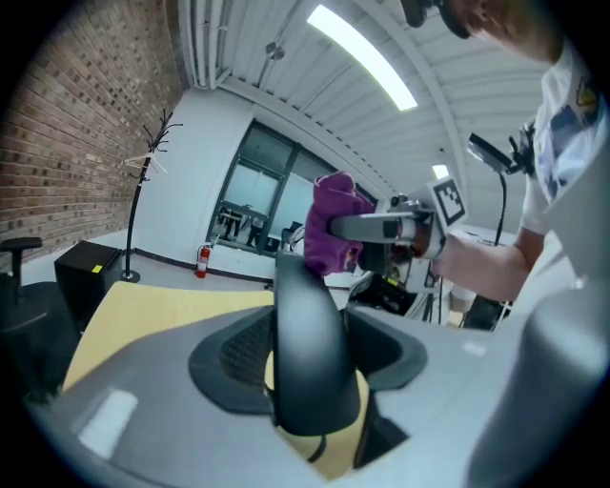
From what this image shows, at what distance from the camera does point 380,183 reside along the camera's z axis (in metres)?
3.257

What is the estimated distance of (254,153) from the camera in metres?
2.216

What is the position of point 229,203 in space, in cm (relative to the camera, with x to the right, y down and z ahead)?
(-127.4, -57.8, 216.3)

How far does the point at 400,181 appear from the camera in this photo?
9.608 feet

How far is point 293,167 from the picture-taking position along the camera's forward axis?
2565 mm

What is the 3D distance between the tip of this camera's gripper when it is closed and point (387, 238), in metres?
0.102

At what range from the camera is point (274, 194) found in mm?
2551

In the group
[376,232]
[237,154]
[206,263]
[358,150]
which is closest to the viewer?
[376,232]

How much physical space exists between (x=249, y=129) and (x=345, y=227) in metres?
2.882

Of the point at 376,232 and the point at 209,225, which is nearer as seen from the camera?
the point at 376,232

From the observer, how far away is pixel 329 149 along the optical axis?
2426mm

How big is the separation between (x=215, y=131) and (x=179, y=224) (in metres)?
1.447

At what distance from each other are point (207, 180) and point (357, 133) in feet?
8.238

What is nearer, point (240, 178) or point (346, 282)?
point (240, 178)

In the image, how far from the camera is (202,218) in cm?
178.0

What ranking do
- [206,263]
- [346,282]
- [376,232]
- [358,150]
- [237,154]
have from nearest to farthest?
[376,232] → [206,263] → [237,154] → [358,150] → [346,282]

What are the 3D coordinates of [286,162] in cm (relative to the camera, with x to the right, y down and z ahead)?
(-37.8, -144.1, 251.3)

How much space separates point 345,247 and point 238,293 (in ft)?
1.741

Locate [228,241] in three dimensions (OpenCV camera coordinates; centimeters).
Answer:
(-136.1, 5.7, 231.3)

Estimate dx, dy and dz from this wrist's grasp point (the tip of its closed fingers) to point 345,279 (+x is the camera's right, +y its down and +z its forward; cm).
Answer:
(99.8, 101.2, 341.3)

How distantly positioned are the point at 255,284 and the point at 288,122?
2.757 meters

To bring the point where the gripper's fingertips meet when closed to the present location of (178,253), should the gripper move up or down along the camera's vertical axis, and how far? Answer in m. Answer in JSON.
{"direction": "down", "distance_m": 0.161}

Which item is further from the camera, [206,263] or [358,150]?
[358,150]

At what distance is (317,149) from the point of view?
2551 millimetres

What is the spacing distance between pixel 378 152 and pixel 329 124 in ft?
3.524

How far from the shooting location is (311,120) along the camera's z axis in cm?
210.6

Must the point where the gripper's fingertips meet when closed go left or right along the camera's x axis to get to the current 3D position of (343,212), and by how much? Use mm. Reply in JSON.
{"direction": "right", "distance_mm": 36}
